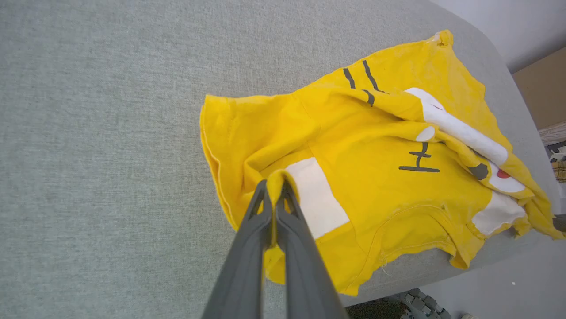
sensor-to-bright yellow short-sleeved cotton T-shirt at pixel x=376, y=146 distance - 20 cm
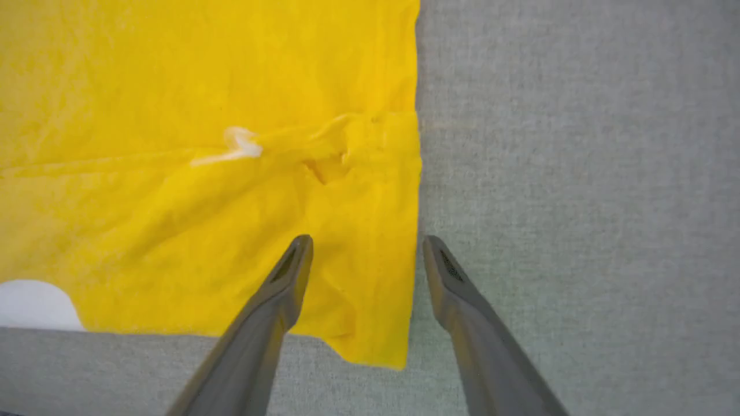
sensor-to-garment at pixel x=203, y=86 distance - 11 cm
